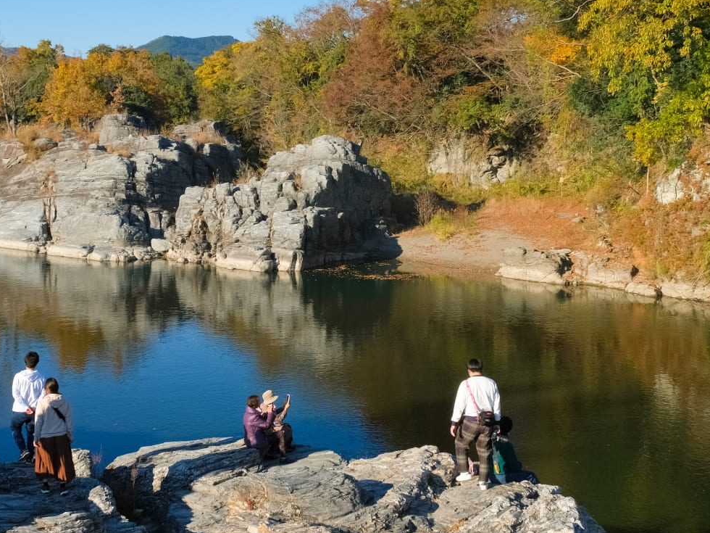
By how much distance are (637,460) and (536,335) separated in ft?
31.2

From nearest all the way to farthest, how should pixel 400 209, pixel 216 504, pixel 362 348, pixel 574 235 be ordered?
pixel 216 504 → pixel 362 348 → pixel 574 235 → pixel 400 209

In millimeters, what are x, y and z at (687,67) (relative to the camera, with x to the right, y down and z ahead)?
(11459, -6895, 28438)

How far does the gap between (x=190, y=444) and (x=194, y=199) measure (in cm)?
2697

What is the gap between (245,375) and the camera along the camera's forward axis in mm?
21356

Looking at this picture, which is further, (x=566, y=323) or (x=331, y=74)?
(x=331, y=74)

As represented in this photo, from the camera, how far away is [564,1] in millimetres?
34026

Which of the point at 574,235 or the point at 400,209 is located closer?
the point at 574,235

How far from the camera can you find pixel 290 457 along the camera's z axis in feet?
44.6

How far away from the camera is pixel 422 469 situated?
12304mm

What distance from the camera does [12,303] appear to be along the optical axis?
1148 inches

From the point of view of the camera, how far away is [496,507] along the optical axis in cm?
1060

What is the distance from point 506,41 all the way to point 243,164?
17.3 m

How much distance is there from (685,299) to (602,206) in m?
7.30

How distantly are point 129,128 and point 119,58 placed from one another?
487 inches

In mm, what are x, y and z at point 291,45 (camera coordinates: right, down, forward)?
(-4412, -15336, 55768)

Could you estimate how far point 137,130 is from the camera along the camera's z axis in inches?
1828

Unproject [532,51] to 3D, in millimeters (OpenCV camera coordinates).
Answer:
(8991, -10897, 41284)

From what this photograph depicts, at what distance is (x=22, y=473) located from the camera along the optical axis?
461 inches

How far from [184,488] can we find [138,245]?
29319 mm

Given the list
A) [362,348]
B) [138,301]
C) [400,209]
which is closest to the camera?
[362,348]

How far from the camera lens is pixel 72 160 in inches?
1726

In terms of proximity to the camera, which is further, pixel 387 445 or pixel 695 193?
pixel 695 193
